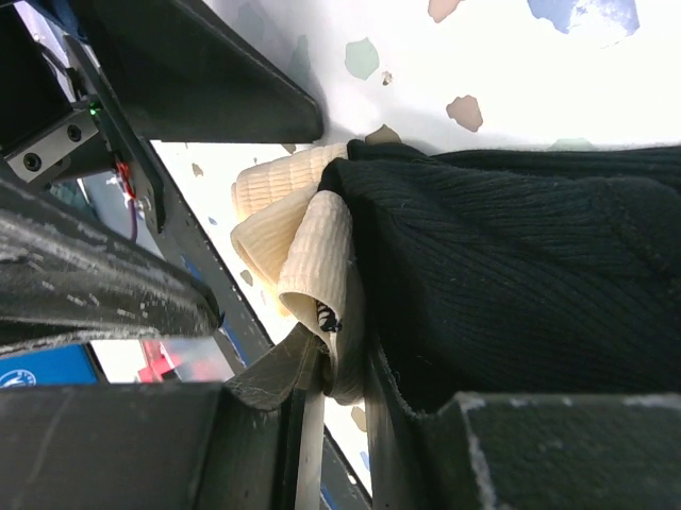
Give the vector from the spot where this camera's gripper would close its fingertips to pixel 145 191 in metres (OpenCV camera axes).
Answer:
(-0.169, -0.076, 0.199)

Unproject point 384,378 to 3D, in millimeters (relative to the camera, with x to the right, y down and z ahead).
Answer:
(7, 23, 81)

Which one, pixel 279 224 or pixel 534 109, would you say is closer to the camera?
pixel 534 109

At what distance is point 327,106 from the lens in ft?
0.44

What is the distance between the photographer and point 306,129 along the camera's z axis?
0.443ft

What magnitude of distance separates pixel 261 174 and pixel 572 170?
0.09 meters

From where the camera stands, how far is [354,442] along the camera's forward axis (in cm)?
22.6

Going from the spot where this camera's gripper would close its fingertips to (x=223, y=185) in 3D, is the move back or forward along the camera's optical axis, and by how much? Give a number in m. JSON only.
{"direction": "forward", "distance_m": 0.083}

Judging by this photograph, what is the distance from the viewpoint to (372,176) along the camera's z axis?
0.10 m

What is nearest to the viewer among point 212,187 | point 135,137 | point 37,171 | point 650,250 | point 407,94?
point 650,250

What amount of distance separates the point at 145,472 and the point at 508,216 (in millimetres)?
73

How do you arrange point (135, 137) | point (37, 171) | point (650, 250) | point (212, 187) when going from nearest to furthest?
1. point (650, 250)
2. point (37, 171)
3. point (212, 187)
4. point (135, 137)

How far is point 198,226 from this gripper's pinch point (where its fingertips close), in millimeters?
189

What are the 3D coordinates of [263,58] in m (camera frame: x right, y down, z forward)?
(-0.026, -0.062, 0.127)

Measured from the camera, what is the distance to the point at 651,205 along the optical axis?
0.07 meters

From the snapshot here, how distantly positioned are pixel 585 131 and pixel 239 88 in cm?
9.9

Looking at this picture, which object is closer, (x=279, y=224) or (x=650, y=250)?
(x=650, y=250)

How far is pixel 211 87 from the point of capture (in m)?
0.13

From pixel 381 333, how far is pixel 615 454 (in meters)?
0.08

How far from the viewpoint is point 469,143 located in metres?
0.10

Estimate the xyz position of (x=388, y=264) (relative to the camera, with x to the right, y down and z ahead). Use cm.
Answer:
(1.0, 0.1, 10.1)

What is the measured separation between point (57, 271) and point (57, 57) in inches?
19.40

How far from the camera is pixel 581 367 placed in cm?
7.4

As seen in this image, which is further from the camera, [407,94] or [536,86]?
[407,94]

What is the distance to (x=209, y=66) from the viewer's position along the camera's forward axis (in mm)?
127

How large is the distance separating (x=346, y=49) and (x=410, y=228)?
0.06 m

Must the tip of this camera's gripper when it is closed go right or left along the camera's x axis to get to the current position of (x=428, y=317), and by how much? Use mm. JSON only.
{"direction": "right", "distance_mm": 19}
